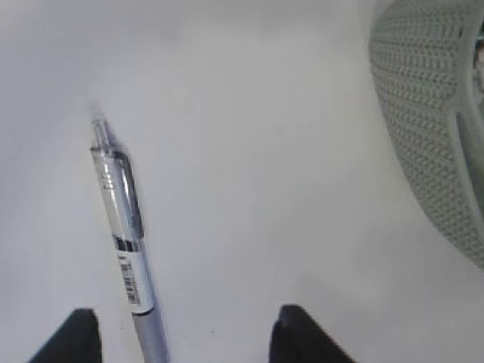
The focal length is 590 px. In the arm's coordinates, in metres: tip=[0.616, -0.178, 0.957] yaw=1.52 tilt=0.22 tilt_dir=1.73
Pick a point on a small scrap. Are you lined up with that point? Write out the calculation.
Small scrap: pixel (483, 76)
Going straight down, the gripper lands at: (102, 125)
Error right in the image ≈ 0.182 m
Error up in the image ≈ 0.017 m
Image right, in the arm's axes = (cos(yaw), sin(yaw)) = (cos(1.52), sin(1.52)) = (0.051, 0.999)
Image up, in the arm's axes = (-sin(yaw), cos(yaw)) = (-0.999, 0.051)
Move = error right × image right + error up × image up = 0.182 × (0.051, 0.999) + 0.017 × (-0.999, 0.051) = (-0.008, 0.183) m
Goal = tip + move = (0.616, -0.178) + (-0.008, 0.183) = (0.608, 0.005) m
Length of the move = √((-0.008)² + 0.183²) = 0.183 m
Lined up (within 0.02 m)? 0.183 ≥ 0.02, so no
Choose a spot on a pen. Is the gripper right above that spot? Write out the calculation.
Pen: pixel (130, 253)
Going straight down, the gripper lands at: (102, 125)
Error right in the image ≈ 0.008 m
Error up in the image ≈ -0.059 m
Image right, in the arm's axes = (cos(yaw), sin(yaw)) = (cos(1.52), sin(1.52)) = (0.051, 0.999)
Image up, in the arm's axes = (-sin(yaw), cos(yaw)) = (-0.999, 0.051)
Move = error right × image right + error up × image up = 0.008 × (0.051, 0.999) + (-0.059) × (-0.999, 0.051) = (0.059, 0.005) m
Goal = tip + move = (0.616, -0.178) + (0.059, 0.005) = (0.675, -0.173) m
Length of the move = √(0.059² + 0.005²) = 0.059 m
Lined up (within 0.02 m)? 0.059 ≥ 0.02, so no
